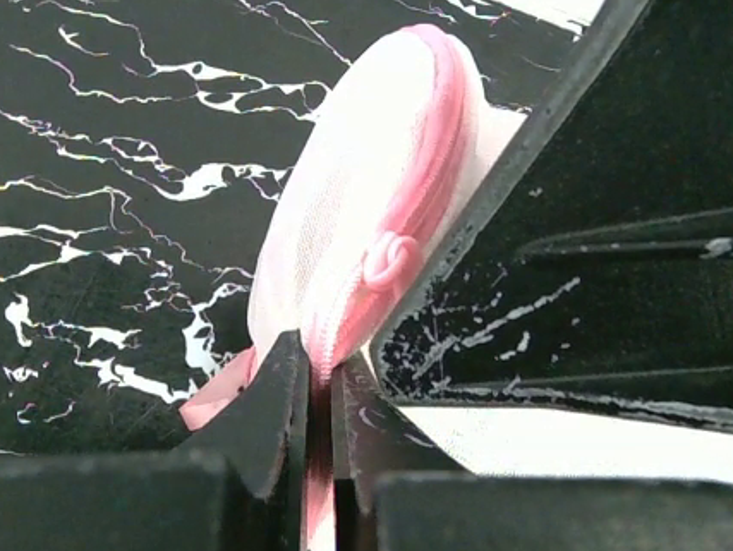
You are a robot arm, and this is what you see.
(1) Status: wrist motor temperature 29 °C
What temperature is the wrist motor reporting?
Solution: The wrist motor is reporting 29 °C.
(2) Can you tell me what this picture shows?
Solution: A dark gripper is closed on a white mesh item with pink zipper trim, above a black surface with white marble-like veins, with a scuffed black object on the right.
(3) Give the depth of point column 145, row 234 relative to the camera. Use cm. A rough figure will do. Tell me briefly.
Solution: Depth: 31 cm.
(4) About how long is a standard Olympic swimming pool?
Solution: 50 metres
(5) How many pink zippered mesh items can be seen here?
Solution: Just one
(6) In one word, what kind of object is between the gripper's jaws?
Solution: Bag
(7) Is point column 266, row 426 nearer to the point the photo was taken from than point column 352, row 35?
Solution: yes
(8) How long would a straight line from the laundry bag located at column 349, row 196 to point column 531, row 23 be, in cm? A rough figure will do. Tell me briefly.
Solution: Roughly 31 cm.
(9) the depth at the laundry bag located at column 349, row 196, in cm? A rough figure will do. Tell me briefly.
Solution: Depth: 16 cm.
